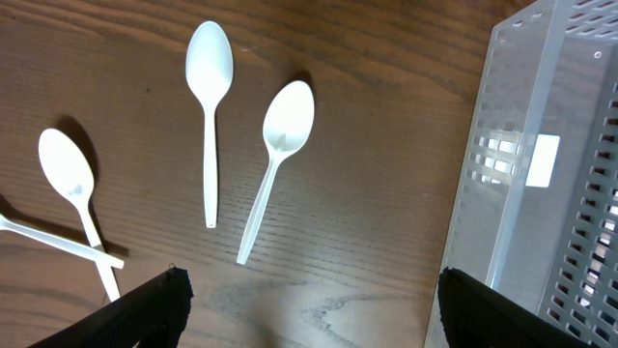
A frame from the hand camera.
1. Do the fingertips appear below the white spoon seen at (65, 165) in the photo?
yes
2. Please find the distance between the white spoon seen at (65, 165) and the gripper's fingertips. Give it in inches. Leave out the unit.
10.2
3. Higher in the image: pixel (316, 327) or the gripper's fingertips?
the gripper's fingertips
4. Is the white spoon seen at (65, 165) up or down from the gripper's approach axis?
down
